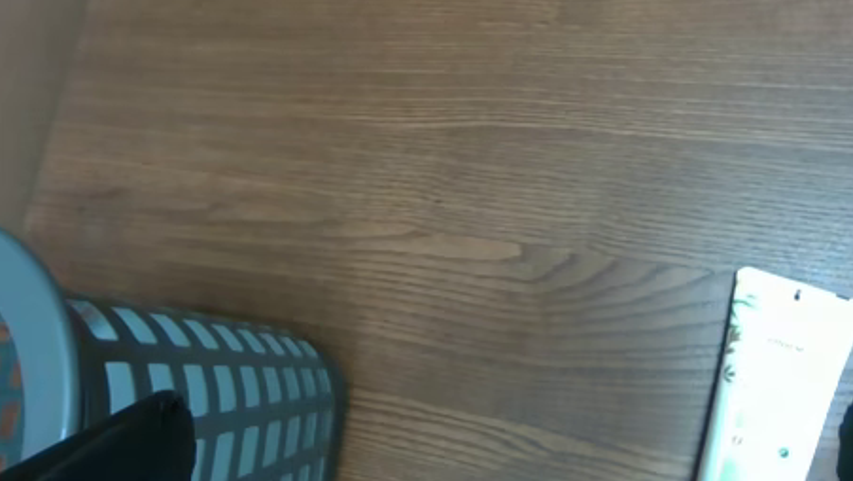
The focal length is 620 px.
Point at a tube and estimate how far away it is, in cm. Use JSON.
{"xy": [770, 419], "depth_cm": 37.1}
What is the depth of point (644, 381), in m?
0.41
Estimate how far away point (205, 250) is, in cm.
50.9
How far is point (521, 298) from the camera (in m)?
0.44
